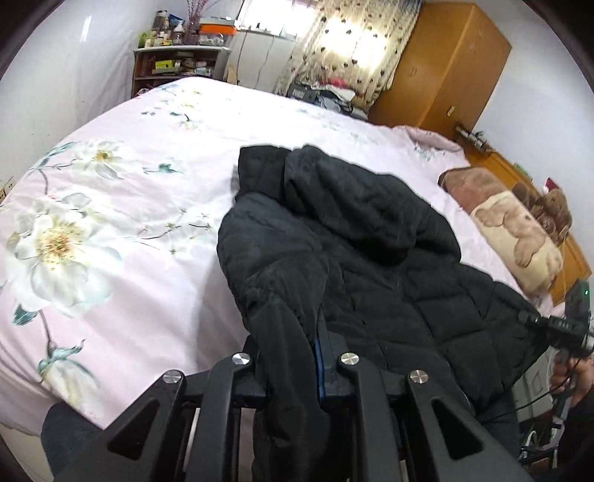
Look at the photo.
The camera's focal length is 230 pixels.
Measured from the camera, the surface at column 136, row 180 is 11.3 inches away.
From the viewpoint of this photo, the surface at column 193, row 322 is 8.2 inches away.
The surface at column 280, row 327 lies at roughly 4.0 inches from the camera.
